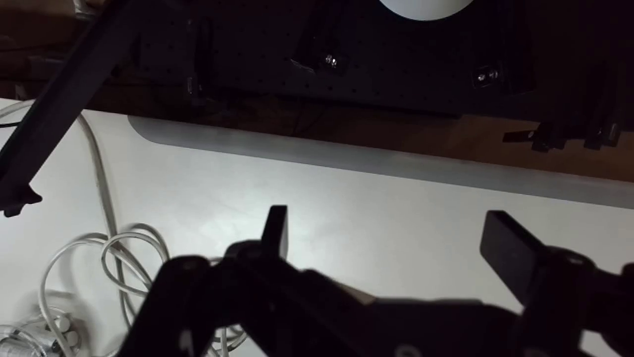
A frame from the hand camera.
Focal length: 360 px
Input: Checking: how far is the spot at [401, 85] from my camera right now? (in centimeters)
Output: It's about 48.0 cm away.
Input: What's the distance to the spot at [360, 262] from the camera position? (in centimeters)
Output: It's 52.0 cm away.
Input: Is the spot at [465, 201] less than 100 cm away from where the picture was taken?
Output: yes
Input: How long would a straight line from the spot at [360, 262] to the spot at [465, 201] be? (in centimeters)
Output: 16.9 cm or so.
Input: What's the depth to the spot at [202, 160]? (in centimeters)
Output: It's 51.9 cm away.
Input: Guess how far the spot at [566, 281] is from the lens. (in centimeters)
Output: Estimated at 9.8 cm.
